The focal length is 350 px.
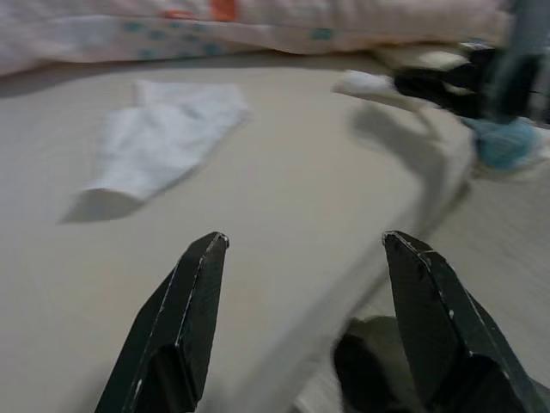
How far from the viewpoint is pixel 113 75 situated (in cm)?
32.3

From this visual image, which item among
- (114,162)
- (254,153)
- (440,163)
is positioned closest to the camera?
(114,162)

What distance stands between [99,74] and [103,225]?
16.9cm

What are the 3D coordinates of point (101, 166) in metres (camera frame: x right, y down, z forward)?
(-0.129, -0.028, 0.254)

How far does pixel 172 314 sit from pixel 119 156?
20.9cm

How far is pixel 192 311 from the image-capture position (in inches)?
3.07

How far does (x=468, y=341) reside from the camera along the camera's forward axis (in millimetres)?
67

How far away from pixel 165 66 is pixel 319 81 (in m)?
0.169

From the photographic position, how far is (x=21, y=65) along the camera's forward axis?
278mm

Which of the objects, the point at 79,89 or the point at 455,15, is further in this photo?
the point at 455,15

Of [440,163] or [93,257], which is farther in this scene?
[440,163]

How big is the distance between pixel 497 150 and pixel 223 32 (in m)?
0.373

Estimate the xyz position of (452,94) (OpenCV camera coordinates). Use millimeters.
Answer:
(165, -107, 340)

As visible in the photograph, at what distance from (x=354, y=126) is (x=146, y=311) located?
12.77 inches

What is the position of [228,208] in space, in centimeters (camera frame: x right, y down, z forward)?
(-3.8, 0.2, 25.9)

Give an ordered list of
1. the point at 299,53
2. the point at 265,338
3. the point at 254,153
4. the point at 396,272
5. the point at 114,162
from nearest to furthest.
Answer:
the point at 396,272 → the point at 265,338 → the point at 114,162 → the point at 254,153 → the point at 299,53

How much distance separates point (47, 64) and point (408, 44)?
42.2 cm

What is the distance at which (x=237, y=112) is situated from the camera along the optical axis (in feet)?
1.061

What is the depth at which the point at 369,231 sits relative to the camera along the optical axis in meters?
0.278

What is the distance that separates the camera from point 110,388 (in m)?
0.061

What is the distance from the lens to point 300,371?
0.234 metres

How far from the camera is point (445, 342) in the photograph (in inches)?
2.84

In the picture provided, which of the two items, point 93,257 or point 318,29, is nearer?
point 93,257
